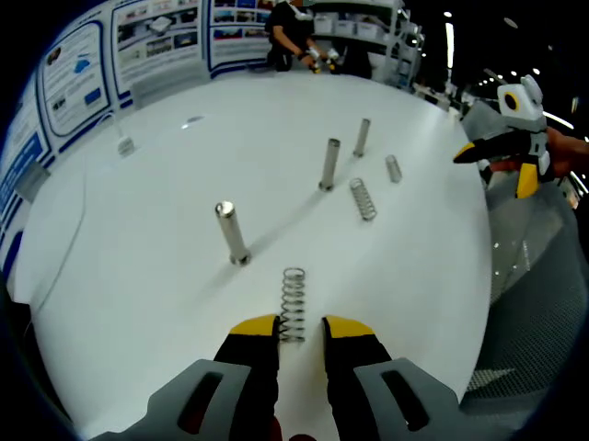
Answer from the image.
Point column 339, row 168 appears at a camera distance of 24.0 cm.
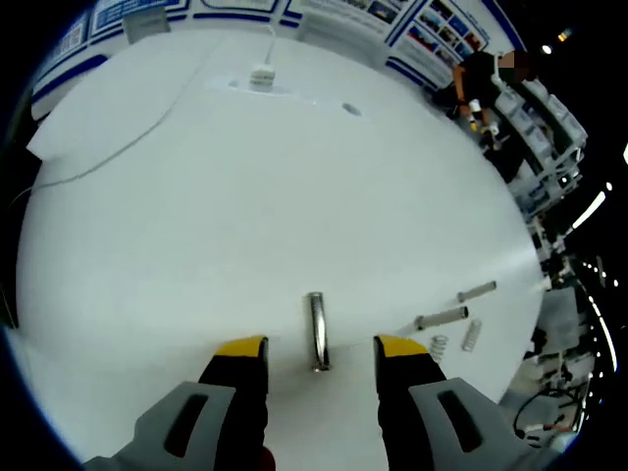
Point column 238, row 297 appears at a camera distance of 14.5 cm.
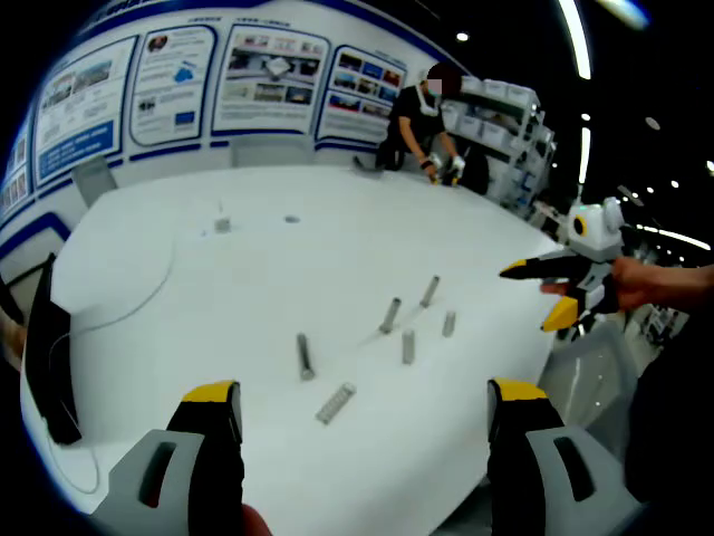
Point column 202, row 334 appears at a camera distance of 24.6 cm.
